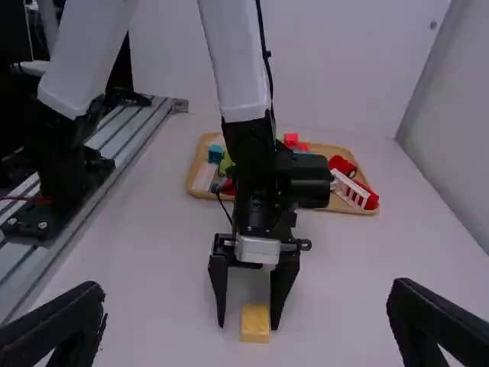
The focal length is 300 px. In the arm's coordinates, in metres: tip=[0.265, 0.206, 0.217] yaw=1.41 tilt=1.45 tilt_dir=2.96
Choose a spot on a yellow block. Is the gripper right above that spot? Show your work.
Yellow block: pixel (255, 315)
Going straight down, the gripper lands: below the picture
Offset right in the picture ≈ 0.040 m
Offset up in the picture ≈ 0.154 m
Picture right, in the arm's axes = (cos(yaw), sin(yaw)) = (cos(1.41), sin(1.41)) = (0.160, 0.987)
Picture up, in the arm's axes = (-sin(yaw), cos(yaw)) = (-0.987, 0.160)
Move = offset right × picture right + offset up × picture up = 0.040 × (0.160, 0.987) + 0.154 × (-0.987, 0.160) = (-0.146, 0.064) m
Target = tip + move = (0.265, 0.206) + (-0.146, 0.064) = (0.119, 0.270) m
Length of the move = √((-0.146)² + 0.064²) = 0.159 m
Lined up (within 0.02 m)? 0.159 ≥ 0.02, so no
